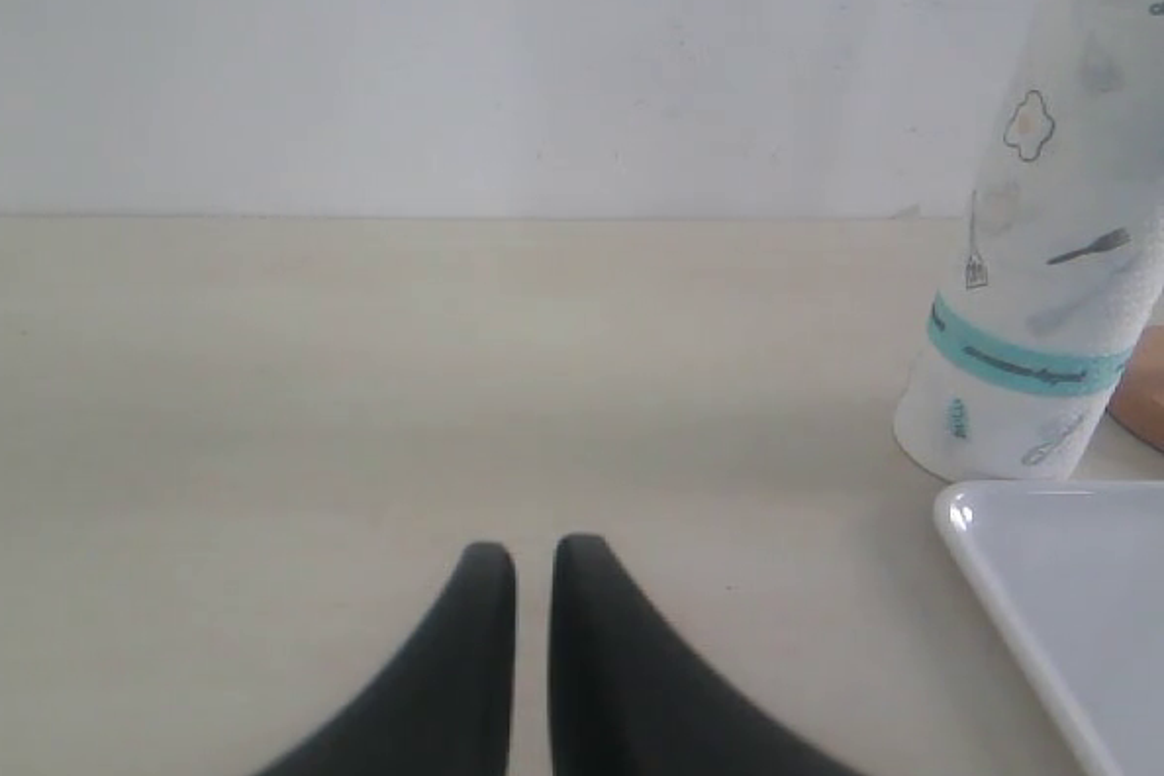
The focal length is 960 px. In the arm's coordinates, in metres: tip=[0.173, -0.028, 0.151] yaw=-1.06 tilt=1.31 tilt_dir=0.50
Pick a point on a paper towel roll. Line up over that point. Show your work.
Paper towel roll: at (1037, 263)
Spot straight below the gripper: below the image
Offset right in the image: about 0.197 m
Offset up in the image: about 0.255 m
Image right, in the arm's axes = (cos(yaw), sin(yaw)) = (cos(-1.06), sin(-1.06)) = (0.489, -0.872)
Image up, in the arm's axes = (-sin(yaw), cos(yaw)) = (0.872, 0.489)
Move = offset right * image right + offset up * image up = 0.197 * (0.489, -0.872) + 0.255 * (0.872, 0.489) = (0.319, -0.047) m
Goal = tip + move = (0.173, -0.028) + (0.319, -0.047) = (0.492, -0.075) m
Length of the move = sqrt(0.319^2 + (-0.047)^2) = 0.322 m
Already lined up (within 0.02 m)? 0.322 >= 0.02, so no
